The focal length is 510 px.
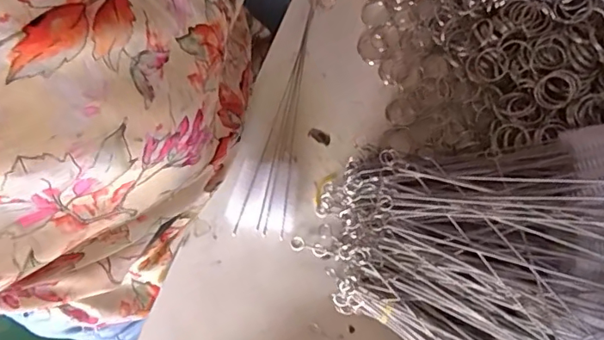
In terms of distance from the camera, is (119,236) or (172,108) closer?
(172,108)

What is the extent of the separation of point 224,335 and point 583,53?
333mm

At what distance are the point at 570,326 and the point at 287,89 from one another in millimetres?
249

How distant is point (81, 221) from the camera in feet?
0.789

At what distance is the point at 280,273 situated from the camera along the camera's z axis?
38.6 centimetres

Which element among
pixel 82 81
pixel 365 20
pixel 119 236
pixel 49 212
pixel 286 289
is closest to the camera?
pixel 82 81

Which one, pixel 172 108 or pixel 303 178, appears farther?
pixel 303 178

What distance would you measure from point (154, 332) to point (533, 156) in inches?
11.93

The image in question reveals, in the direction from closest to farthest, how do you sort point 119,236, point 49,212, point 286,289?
point 49,212 → point 119,236 → point 286,289

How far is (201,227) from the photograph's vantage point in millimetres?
390

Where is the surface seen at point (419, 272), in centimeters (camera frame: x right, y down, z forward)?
(7.4, 6.5, 33.2)

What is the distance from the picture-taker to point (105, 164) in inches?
8.73

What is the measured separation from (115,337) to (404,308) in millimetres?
276

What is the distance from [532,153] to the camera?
14.70 inches

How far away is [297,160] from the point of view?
1.308ft

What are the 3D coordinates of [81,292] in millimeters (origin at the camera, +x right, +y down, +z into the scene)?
(-151, 83, 343)

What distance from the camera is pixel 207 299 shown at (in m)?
0.383

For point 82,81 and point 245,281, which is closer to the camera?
point 82,81

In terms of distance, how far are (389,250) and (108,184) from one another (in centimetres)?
18.4

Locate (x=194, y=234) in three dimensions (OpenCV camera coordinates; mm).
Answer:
(-83, 49, 389)

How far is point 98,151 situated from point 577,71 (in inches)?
13.28

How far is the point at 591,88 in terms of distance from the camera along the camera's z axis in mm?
383

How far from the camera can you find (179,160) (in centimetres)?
26.4
